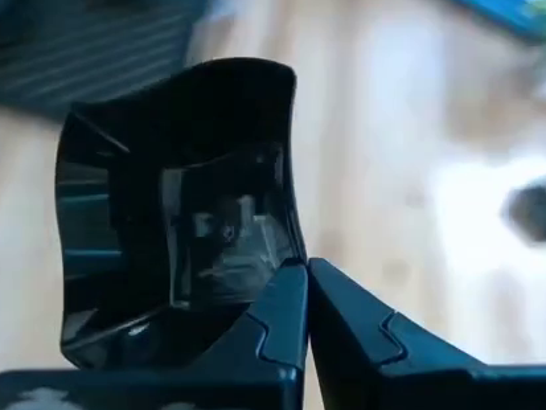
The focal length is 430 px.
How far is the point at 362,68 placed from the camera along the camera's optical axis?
43.4 cm

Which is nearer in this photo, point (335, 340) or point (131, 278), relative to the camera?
point (335, 340)

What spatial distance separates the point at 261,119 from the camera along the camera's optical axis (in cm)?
13.1

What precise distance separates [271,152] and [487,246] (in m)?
0.363

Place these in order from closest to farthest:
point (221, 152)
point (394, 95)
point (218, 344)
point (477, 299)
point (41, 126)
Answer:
point (218, 344)
point (221, 152)
point (41, 126)
point (477, 299)
point (394, 95)

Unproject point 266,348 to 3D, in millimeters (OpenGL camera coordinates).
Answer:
(-1, -21, -63)

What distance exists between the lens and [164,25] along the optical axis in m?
0.355

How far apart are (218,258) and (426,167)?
33.7 cm

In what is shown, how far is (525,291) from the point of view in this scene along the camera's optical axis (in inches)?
16.55

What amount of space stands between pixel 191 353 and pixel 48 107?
0.237 meters

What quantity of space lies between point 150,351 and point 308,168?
25.4cm

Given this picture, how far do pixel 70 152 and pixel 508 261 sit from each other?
0.419 meters

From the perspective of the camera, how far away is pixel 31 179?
0.277 m

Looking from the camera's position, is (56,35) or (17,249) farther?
(56,35)

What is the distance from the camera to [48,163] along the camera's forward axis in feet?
0.934

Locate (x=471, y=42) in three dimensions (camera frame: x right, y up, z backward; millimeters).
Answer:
(244, 199, -526)

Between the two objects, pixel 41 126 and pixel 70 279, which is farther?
pixel 41 126

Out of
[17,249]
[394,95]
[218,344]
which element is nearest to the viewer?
[218,344]

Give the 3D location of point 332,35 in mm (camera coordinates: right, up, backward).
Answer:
(60, 171, -433)

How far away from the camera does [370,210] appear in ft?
1.241

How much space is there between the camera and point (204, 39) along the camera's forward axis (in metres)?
0.368

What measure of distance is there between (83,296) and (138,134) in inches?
2.29

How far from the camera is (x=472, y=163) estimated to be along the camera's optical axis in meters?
0.452
